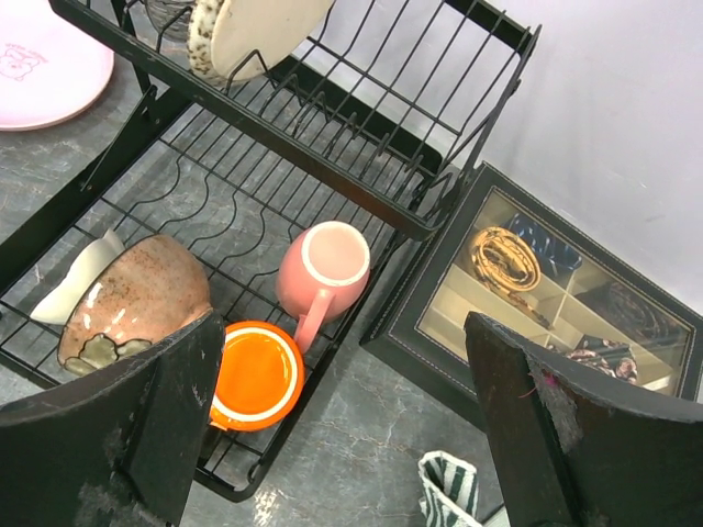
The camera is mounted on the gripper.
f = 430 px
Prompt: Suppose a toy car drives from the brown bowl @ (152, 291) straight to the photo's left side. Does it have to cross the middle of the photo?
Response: No

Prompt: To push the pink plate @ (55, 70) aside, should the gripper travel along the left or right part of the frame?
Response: Left

